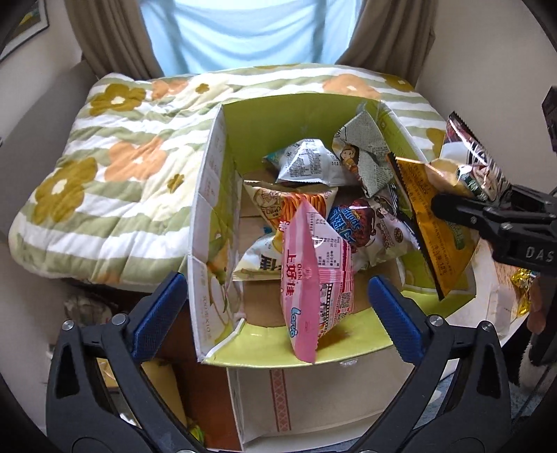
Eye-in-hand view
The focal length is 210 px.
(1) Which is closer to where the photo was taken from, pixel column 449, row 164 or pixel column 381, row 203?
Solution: pixel column 449, row 164
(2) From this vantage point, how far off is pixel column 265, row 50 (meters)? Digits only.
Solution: 1.082
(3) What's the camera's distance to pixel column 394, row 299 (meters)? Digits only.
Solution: 0.082
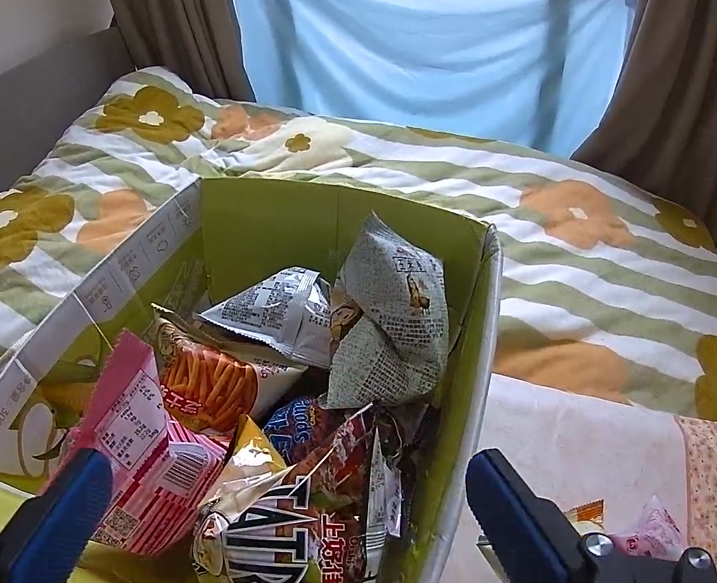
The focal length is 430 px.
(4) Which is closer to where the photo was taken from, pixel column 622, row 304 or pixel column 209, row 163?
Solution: pixel column 622, row 304
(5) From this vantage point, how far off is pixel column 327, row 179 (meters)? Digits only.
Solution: 0.943
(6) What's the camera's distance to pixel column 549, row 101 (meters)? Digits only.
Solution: 1.218
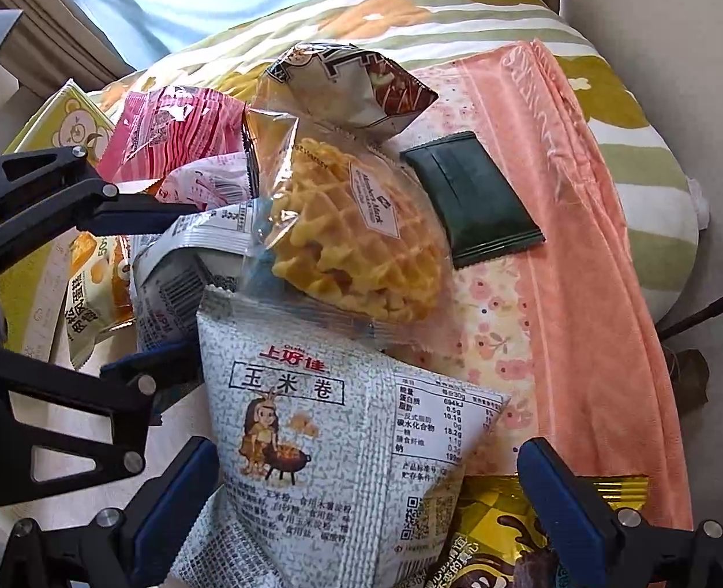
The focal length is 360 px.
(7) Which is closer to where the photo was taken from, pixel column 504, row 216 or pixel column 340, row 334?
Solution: pixel column 340, row 334
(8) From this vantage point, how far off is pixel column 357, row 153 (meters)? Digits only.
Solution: 0.163
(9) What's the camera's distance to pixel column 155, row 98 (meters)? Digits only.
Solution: 0.215
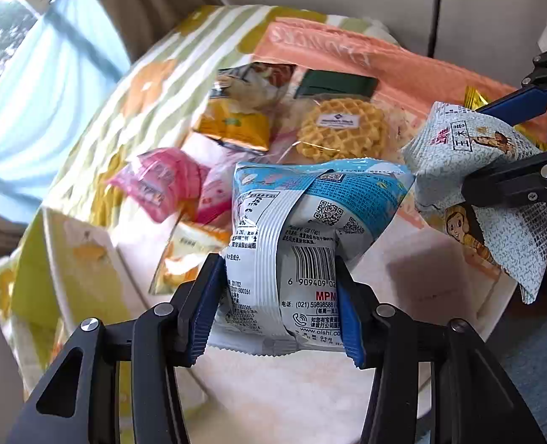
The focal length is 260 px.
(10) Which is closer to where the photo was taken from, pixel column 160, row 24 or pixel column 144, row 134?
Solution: pixel column 144, row 134
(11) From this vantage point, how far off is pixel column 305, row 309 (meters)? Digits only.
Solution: 0.098
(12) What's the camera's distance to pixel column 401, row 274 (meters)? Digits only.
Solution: 0.190
